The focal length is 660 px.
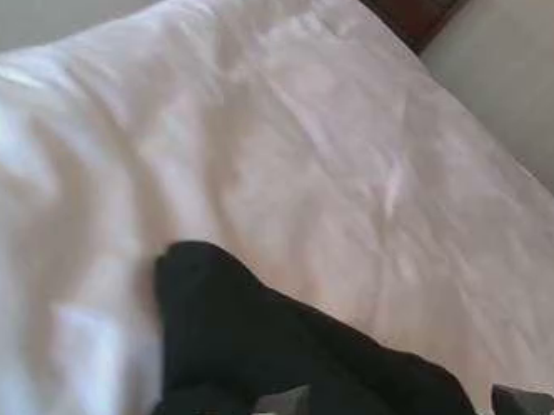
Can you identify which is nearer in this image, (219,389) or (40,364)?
(40,364)

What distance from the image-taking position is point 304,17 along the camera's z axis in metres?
1.055

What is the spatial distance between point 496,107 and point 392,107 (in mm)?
2735

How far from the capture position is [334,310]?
0.434 metres

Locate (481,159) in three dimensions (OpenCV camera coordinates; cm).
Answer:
(34.8, -8.3, 109.4)

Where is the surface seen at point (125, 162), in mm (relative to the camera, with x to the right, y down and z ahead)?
(-91, -27, 422)

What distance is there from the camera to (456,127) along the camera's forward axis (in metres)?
1.164

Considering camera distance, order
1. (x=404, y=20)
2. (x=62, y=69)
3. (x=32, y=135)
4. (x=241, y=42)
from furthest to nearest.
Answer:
1. (x=404, y=20)
2. (x=241, y=42)
3. (x=62, y=69)
4. (x=32, y=135)

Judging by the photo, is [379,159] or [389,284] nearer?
[389,284]

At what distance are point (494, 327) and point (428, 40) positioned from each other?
250.7 cm

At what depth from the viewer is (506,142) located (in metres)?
3.495

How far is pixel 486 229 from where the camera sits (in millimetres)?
846

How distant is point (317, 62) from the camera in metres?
0.884

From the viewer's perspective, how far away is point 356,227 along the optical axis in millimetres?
544

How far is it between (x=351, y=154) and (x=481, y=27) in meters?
2.901

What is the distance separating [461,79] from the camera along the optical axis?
341.5cm

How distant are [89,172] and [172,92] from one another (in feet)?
0.532

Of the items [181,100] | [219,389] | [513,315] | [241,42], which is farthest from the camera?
[241,42]

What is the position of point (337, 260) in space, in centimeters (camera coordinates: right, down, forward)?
(4.5, 3.9, 48.3)

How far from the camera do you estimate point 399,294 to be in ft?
1.636

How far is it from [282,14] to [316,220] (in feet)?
1.875

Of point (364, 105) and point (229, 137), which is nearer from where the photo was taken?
point (229, 137)

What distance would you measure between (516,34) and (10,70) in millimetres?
3250
